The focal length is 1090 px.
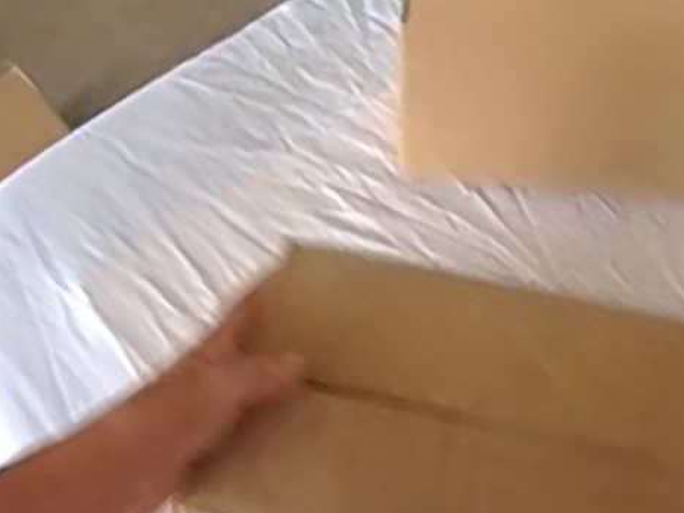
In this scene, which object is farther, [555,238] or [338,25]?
[338,25]

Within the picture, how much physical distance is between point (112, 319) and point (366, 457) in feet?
0.94

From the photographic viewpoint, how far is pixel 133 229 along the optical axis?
767mm

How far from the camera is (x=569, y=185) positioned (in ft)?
2.41

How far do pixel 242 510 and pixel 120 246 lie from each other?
0.31 metres

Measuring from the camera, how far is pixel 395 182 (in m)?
0.75

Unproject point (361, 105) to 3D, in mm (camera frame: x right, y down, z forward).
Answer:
(14, -109, 786)

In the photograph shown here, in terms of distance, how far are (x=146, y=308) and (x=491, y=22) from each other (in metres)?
0.30

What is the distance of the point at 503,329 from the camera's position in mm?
501

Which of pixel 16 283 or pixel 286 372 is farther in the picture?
pixel 16 283

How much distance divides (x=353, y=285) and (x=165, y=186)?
0.30m

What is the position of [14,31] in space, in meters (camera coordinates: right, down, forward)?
(-0.495, -0.339, 1.633)

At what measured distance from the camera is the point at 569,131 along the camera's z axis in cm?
69.0

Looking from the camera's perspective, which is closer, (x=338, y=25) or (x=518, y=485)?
(x=518, y=485)

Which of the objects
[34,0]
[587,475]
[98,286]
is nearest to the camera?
[587,475]

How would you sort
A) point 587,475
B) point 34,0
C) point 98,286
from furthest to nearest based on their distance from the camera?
1. point 34,0
2. point 98,286
3. point 587,475

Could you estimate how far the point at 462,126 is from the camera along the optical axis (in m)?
0.70

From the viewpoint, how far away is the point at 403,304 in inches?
20.10

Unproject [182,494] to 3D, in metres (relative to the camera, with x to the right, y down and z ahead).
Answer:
(-0.072, 0.108, 0.493)

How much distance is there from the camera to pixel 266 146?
789 mm

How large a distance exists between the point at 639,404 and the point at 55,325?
1.377 feet

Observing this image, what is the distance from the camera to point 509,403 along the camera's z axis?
0.49 meters

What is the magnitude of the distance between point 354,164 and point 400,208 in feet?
0.17
